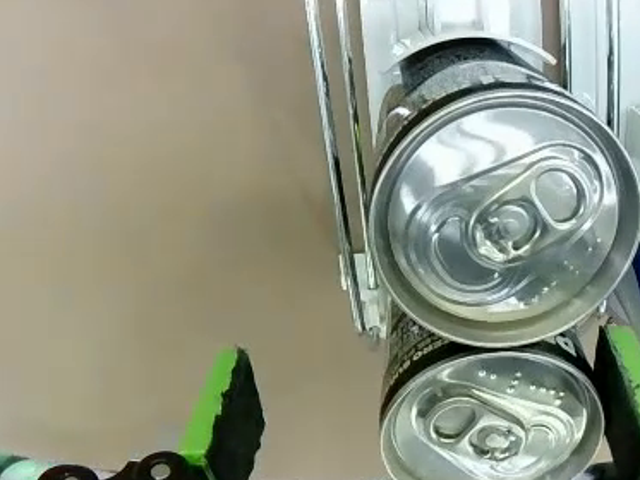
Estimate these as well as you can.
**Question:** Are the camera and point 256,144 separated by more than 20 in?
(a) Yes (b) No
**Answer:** b

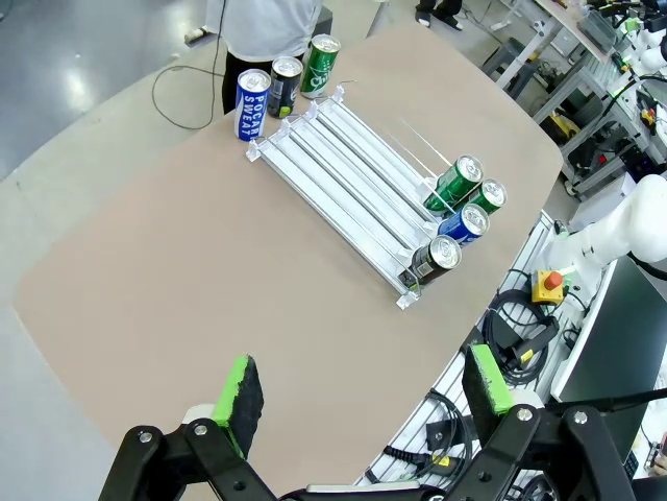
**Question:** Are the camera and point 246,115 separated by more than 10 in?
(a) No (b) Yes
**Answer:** b

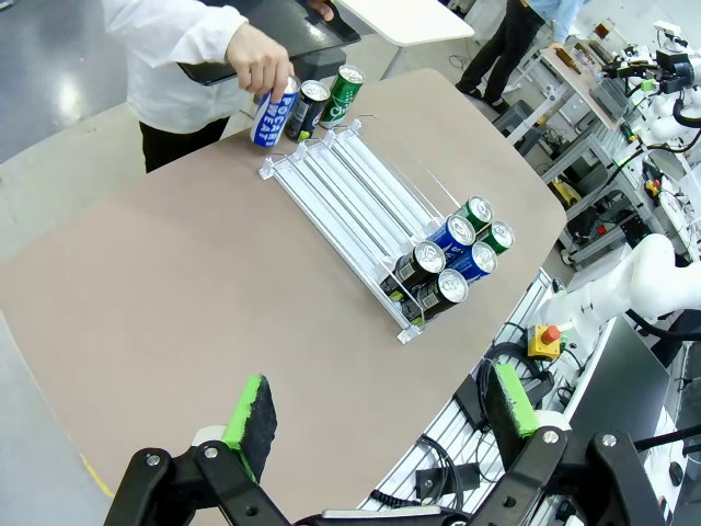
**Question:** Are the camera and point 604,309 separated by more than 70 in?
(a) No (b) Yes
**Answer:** a

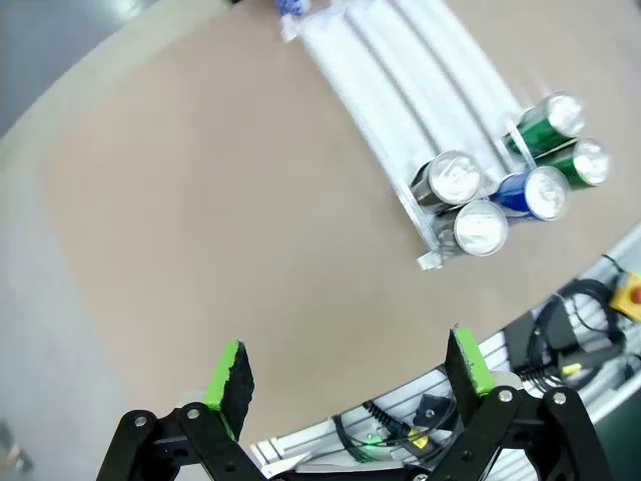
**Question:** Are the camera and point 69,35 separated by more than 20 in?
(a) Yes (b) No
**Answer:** a

